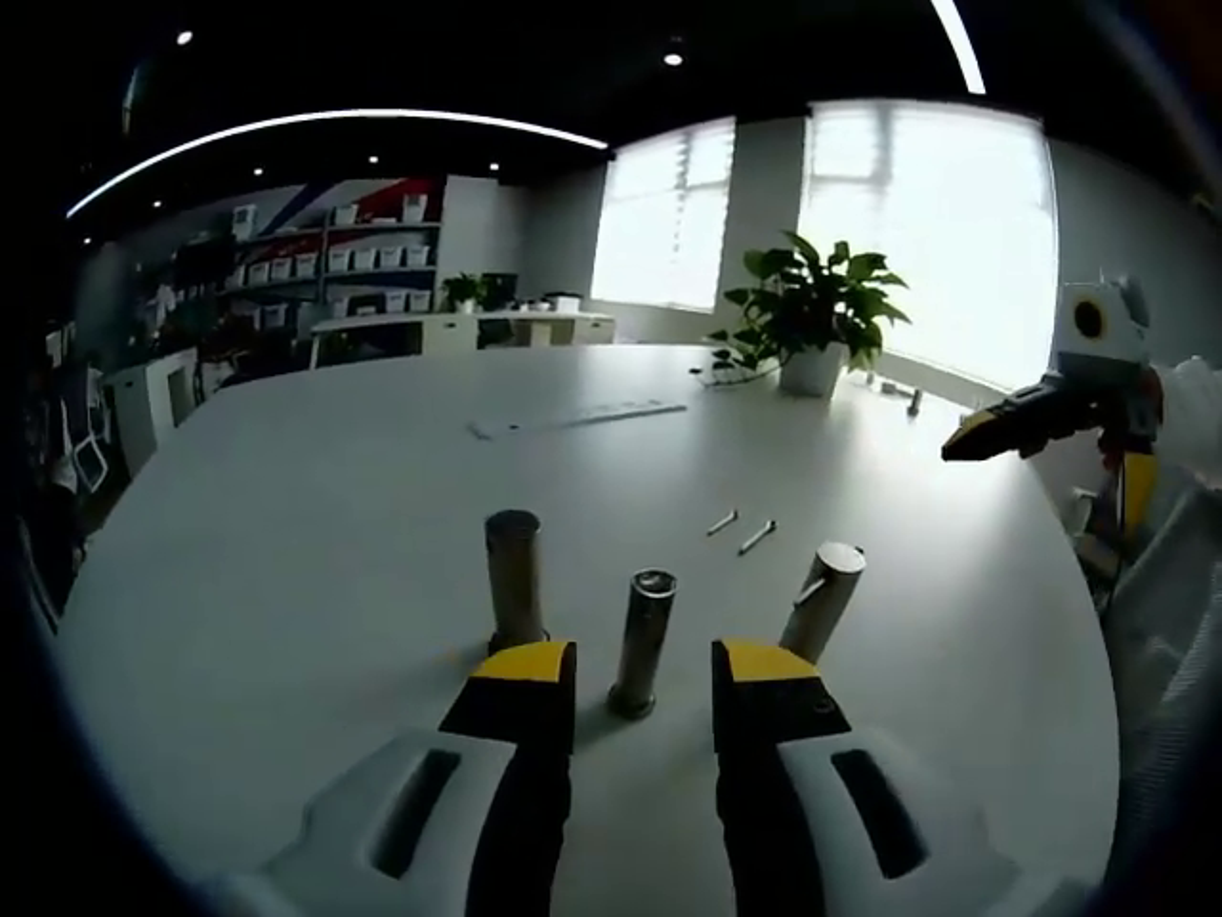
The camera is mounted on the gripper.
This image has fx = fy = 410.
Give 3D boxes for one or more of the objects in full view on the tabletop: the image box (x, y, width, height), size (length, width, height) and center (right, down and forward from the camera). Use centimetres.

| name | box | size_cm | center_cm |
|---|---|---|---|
| metal cylinder | [607, 569, 71, 149] | [1.6, 1.1, 6.3] | [0.8, 6.6, 12.3] |

